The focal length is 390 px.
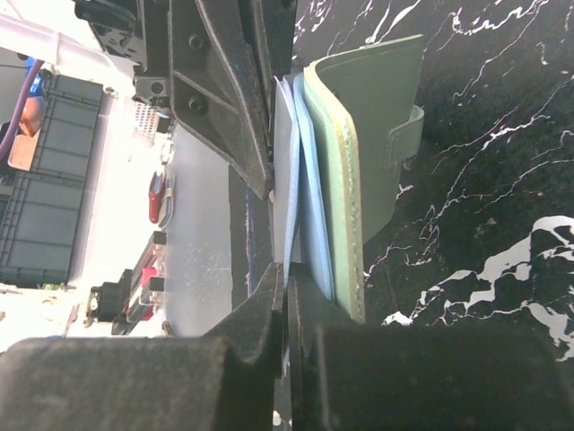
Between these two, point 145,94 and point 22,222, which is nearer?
point 145,94

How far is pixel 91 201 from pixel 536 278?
2.521 m

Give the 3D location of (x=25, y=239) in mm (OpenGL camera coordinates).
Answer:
(-1400, -127, -2084)

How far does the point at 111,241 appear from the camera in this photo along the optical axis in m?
2.248

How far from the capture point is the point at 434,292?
0.703 feet

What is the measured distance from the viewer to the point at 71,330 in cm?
103.0

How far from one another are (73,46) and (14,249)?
2.063m

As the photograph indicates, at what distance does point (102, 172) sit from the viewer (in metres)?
2.453

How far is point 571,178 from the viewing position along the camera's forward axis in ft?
0.532

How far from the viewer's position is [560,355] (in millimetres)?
154

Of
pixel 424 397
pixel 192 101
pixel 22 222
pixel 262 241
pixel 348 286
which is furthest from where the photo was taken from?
pixel 22 222

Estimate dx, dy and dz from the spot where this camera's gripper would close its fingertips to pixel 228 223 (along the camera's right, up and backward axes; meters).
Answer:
(-0.074, 0.009, -0.382)

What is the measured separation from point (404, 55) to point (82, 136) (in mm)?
2755

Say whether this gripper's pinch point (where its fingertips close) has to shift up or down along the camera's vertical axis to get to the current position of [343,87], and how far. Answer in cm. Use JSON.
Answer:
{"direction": "up", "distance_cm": 6.8}

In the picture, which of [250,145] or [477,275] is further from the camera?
[477,275]

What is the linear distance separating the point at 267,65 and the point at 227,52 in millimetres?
16

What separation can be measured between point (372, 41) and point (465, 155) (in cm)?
14.4

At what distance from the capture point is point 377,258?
10.23 inches

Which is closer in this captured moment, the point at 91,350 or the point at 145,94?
the point at 91,350

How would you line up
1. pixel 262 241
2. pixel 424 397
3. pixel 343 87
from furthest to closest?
pixel 262 241 > pixel 343 87 > pixel 424 397

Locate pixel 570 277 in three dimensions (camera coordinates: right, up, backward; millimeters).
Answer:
(116, -26, -156)

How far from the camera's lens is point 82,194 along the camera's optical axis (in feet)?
7.677

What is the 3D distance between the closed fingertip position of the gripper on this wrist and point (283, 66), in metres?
0.083

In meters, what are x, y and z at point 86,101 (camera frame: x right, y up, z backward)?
(-1.358, 0.775, -2.645)

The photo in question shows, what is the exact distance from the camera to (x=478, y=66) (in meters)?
0.213

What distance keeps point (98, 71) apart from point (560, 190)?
438 mm

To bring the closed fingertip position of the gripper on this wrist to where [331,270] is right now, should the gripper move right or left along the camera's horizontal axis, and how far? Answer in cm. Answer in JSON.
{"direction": "right", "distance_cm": 1.8}
